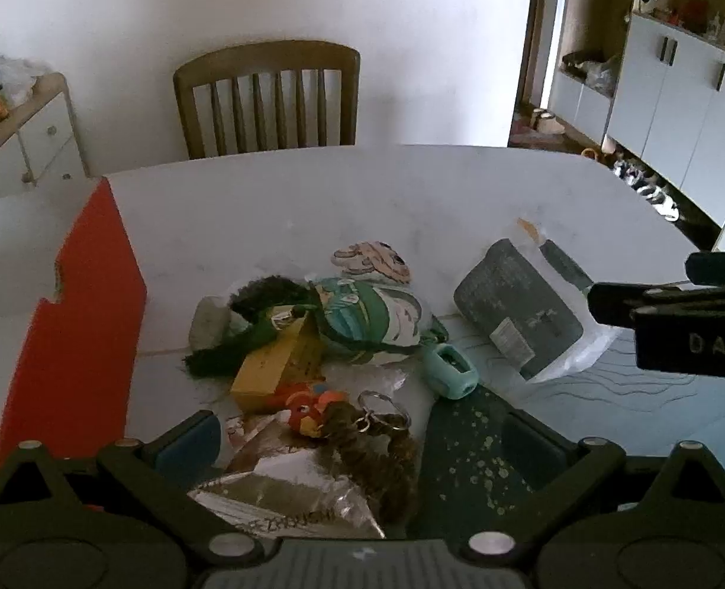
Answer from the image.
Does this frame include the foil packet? Yes.
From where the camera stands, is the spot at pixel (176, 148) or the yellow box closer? The yellow box.
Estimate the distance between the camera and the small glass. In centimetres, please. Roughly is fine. I can't see the small glass here.
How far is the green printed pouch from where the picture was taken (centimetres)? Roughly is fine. 22 cm.
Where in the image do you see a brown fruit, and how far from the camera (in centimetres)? No brown fruit in view, so I can't say.
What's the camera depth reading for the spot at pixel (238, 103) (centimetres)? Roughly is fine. 100 cm.
